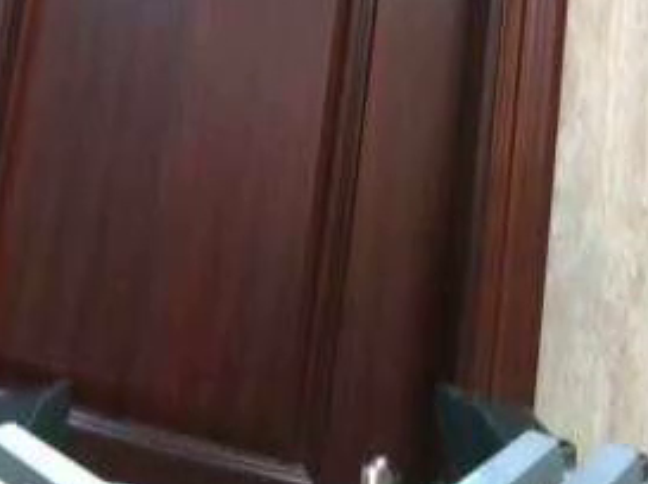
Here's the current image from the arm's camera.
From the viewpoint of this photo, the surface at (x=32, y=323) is 785 millimetres away.
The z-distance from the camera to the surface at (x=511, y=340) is 721 millimetres.
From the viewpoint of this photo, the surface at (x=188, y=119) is 818 millimetres away.
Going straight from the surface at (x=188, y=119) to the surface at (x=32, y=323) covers 232 millimetres.
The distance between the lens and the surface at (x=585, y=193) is 757 millimetres.
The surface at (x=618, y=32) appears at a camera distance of 773 millimetres.
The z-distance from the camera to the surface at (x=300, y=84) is 833 millimetres.
